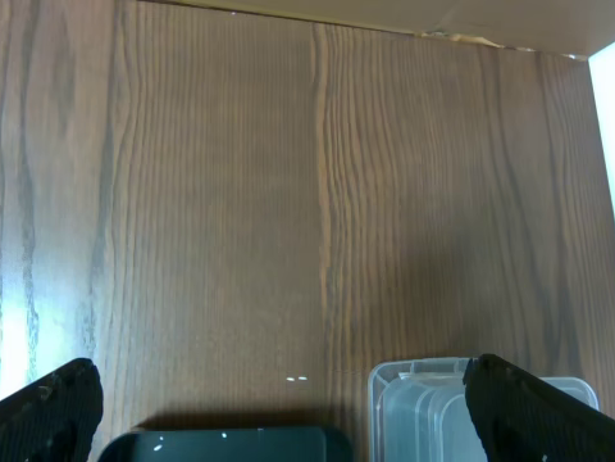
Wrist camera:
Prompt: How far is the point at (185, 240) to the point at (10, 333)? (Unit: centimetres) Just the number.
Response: 15.1

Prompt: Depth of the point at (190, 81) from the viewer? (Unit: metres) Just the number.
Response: 0.384

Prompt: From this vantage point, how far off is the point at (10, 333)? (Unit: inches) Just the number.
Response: 12.0

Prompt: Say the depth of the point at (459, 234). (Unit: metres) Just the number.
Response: 0.432

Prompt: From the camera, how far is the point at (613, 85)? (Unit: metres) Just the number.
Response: 0.496

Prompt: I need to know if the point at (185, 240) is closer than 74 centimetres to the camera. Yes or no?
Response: Yes.

